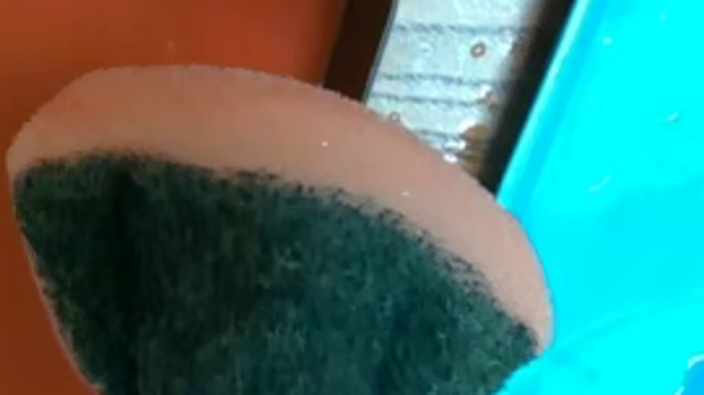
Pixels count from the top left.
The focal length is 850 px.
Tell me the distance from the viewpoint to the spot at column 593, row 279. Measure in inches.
9.8
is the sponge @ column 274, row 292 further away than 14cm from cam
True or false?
false
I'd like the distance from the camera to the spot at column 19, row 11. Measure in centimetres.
21.6
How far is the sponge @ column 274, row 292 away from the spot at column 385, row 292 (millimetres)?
11
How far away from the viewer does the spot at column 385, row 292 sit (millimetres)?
79
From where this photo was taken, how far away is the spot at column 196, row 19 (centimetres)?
22.2
